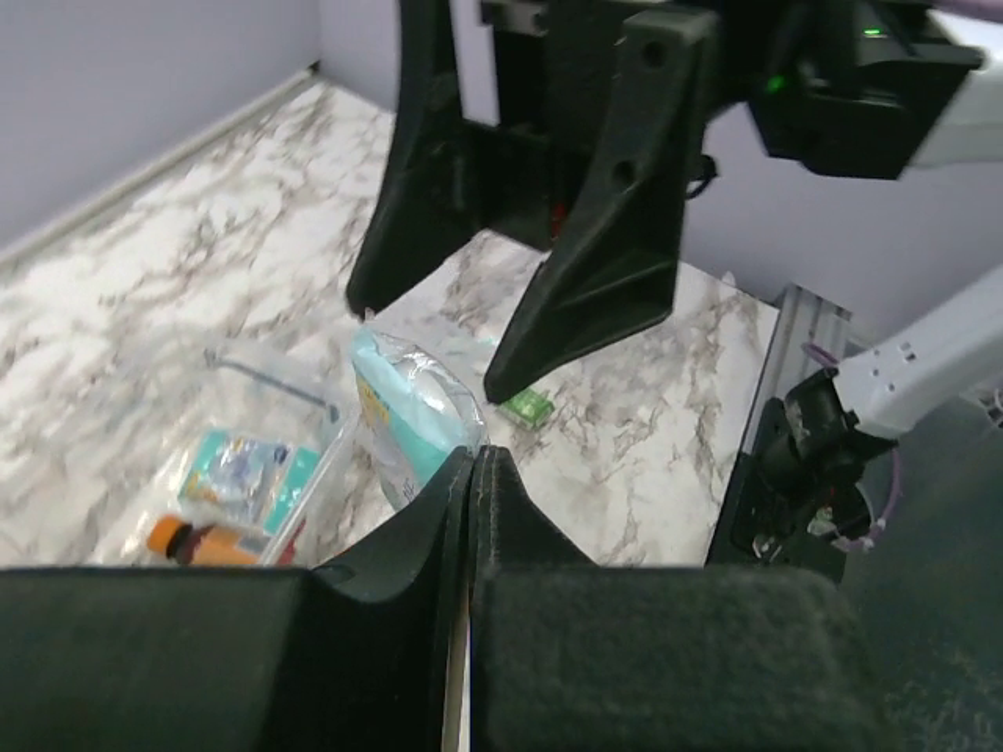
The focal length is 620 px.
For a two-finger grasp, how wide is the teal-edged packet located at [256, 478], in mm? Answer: I'd put it at 86 millimetres.
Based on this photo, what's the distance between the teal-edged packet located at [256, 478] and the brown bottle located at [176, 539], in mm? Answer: The distance is about 70 millimetres.
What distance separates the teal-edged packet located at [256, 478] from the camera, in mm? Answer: The camera is 487 millimetres from the teal-edged packet located at [256, 478].
